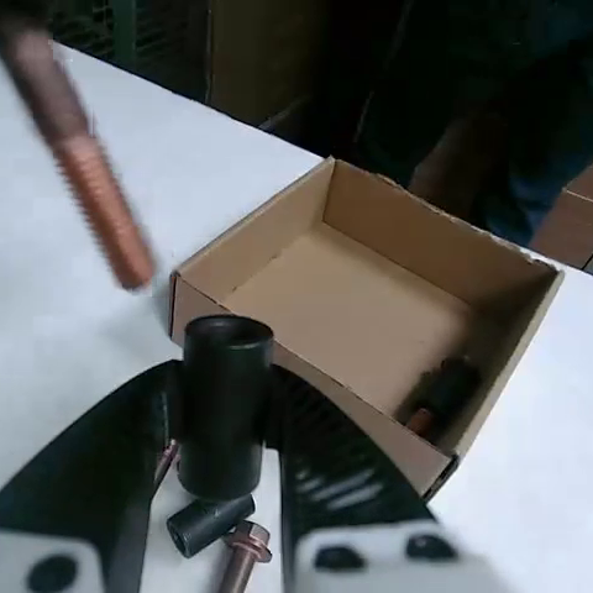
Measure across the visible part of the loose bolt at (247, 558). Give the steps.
True size ≈ 1.5 cm
Endpoints: (230, 556), (266, 562)
Size in the image = √((266 − 230)² + (562 − 556)²) = 36 px
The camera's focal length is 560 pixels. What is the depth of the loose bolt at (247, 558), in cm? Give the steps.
Depth = focal length × true size / size in the image = 560 × 1.5 / 36 = 23.3 cm
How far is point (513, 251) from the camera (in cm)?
31.8
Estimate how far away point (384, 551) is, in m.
0.077
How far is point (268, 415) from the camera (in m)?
0.135
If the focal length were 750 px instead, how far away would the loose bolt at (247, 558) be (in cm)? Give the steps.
Depth = focal length × true size / size in the image = 750 × 1.5 / 36 = 31.2 cm
